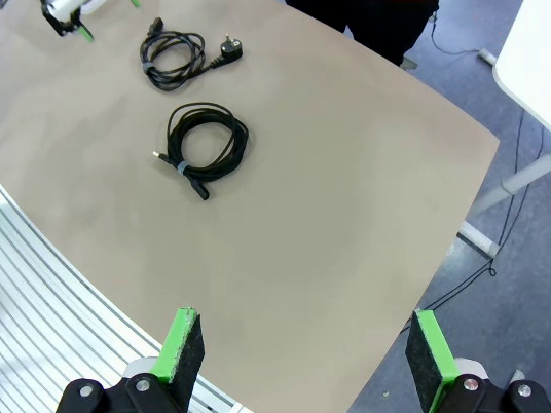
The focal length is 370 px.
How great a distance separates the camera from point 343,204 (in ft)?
1.787

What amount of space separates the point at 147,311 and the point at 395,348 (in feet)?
3.712

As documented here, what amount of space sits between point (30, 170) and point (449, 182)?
714mm

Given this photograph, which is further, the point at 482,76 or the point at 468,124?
the point at 482,76

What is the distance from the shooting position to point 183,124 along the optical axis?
563mm

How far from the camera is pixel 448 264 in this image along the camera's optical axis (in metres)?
1.416

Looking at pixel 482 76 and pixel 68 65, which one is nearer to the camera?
pixel 68 65

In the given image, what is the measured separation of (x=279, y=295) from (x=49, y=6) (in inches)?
18.75

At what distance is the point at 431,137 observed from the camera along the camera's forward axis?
0.578 meters

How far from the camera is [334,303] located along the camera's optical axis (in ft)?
1.659

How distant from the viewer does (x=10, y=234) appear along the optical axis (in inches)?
26.28

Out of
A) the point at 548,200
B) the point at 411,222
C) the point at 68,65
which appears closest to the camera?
the point at 411,222

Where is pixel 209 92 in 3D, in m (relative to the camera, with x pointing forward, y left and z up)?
(0.596, 0.111, 0.188)

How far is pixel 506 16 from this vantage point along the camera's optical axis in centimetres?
178.8

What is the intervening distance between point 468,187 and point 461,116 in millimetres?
134

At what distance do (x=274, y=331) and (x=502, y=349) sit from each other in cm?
133.2

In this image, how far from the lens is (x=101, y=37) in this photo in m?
0.638

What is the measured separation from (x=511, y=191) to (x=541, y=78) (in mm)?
471

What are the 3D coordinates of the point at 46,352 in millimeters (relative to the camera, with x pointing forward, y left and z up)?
(608, 462, -286)

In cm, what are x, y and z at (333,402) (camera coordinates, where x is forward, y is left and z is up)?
(46.7, -7.9, -27.2)

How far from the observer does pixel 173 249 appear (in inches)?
20.66

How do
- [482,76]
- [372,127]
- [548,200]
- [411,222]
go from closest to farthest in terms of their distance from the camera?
[411,222] < [372,127] < [548,200] < [482,76]
